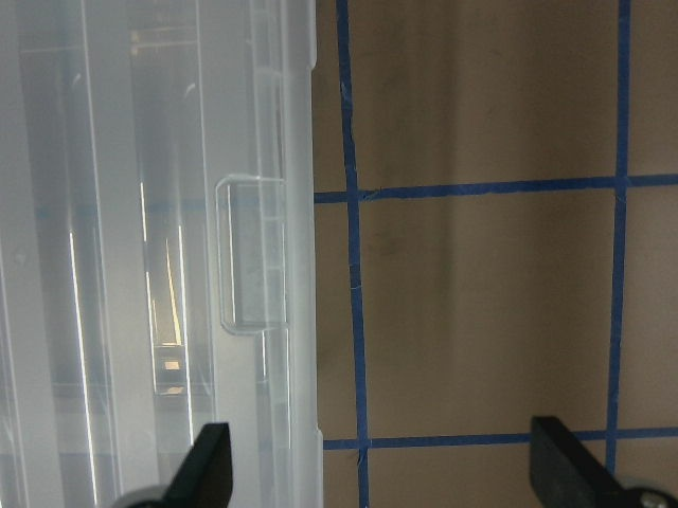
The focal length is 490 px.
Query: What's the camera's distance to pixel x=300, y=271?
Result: Around 278 mm.
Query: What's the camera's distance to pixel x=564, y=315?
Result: Around 454 mm.
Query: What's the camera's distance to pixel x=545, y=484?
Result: Around 135 mm.
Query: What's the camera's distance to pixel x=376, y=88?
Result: Around 425 mm.
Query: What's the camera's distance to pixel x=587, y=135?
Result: Around 427 mm.
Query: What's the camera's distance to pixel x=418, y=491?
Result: Around 487 mm.
